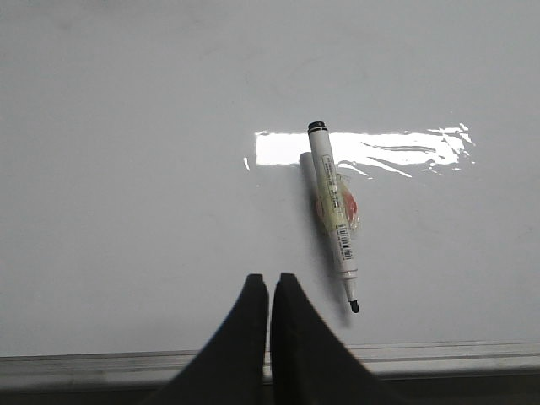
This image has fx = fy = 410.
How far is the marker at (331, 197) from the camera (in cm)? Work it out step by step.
Real size: about 13.7 cm
Edges: (315, 121), (355, 312)
Size in the image = sqrt((355 - 315)^2 + (312 - 121)^2) = 195 px
Distance = focal length * real size / size in the image = 410 * 13.7 / 195 = 28.8 cm
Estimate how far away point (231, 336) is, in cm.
8.1
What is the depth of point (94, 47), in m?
0.356
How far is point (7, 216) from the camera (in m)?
0.293
